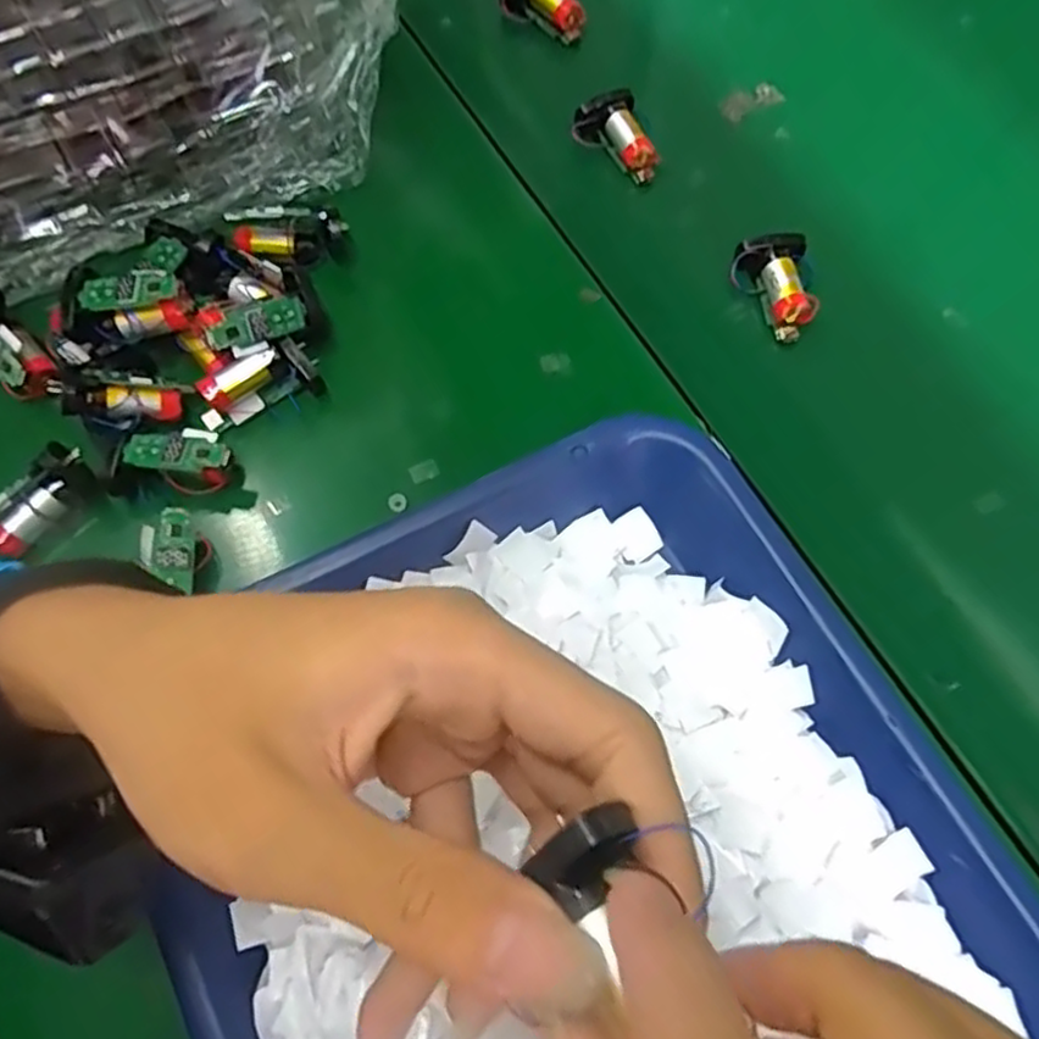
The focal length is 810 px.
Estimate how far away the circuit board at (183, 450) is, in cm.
33.2
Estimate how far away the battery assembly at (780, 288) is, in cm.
38.6
